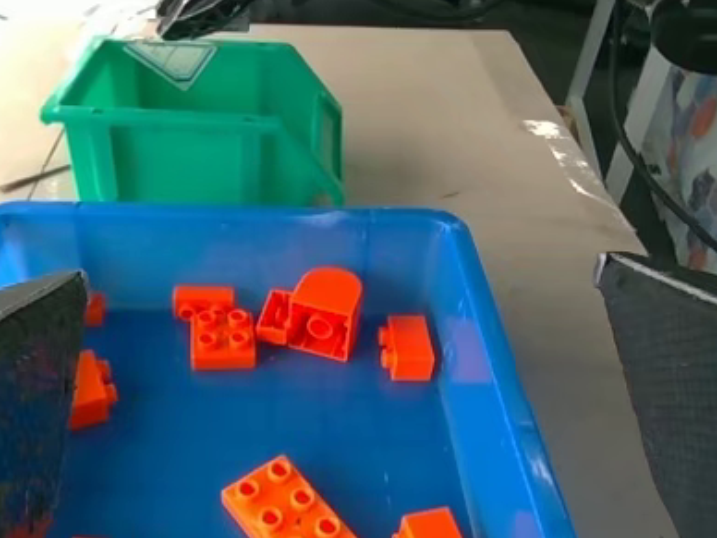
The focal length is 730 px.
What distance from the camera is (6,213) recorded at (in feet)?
1.07

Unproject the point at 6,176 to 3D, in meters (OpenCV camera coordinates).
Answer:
(-0.231, -0.061, 0.457)

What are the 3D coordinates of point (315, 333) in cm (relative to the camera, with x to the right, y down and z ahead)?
(-2.0, 3.0, 33.7)

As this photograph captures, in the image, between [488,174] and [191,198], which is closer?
[191,198]

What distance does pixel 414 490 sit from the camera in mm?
296

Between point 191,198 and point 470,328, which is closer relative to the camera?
point 470,328

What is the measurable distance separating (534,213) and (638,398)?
15.53 inches

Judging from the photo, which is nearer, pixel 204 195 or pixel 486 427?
pixel 486 427

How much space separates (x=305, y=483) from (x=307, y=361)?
74 millimetres

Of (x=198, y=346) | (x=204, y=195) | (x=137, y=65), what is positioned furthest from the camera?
(x=137, y=65)

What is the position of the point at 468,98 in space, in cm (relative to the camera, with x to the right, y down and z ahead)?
(8.8, -13.8, 60.1)

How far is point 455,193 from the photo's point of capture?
48.7 cm

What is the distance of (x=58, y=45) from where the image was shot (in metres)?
0.63

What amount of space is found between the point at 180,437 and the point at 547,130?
0.39 meters

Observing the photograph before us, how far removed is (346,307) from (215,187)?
0.13m

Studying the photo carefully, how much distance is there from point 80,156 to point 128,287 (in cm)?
9.4

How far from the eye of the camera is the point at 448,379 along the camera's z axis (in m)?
0.33

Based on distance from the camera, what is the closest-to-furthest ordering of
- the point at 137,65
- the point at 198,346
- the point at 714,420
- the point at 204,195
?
the point at 714,420 < the point at 198,346 < the point at 204,195 < the point at 137,65

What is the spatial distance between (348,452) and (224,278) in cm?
10.6

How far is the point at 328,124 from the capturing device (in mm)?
472

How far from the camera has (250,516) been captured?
0.887 ft

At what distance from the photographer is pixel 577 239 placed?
0.46 metres

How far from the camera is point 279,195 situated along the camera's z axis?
415 mm
